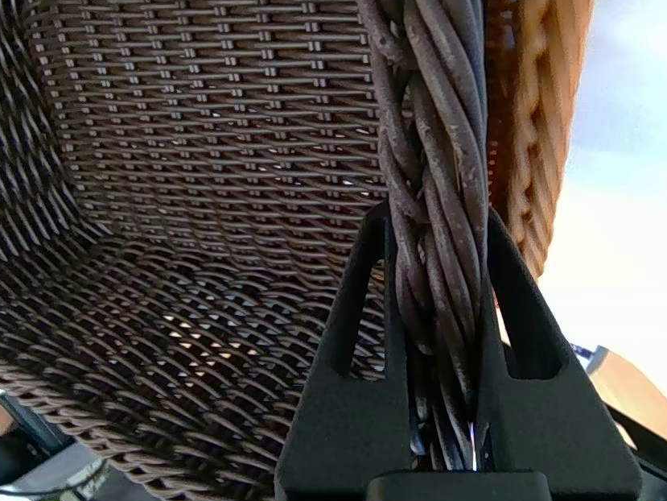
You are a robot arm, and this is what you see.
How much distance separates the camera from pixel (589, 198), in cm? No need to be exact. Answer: 28 centimetres
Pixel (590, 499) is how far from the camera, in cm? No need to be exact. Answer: 7 centimetres
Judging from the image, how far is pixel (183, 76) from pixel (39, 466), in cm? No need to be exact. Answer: 61 centimetres
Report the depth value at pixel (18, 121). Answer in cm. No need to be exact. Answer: 27 centimetres
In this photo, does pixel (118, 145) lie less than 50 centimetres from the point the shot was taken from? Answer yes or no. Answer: yes
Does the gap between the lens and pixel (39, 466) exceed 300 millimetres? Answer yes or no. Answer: yes
